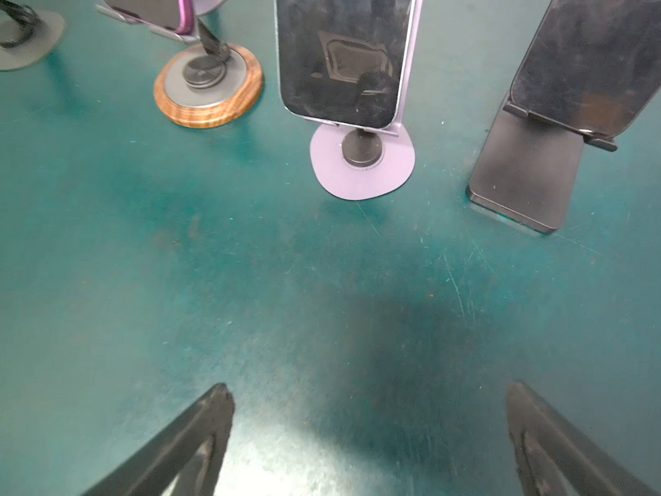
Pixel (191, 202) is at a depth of 228 mm.
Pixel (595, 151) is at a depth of 197 mm.
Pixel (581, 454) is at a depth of 58 mm.
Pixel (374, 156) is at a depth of 215 mm.
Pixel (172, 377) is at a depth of 186 mm.
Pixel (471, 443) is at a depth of 148 mm.
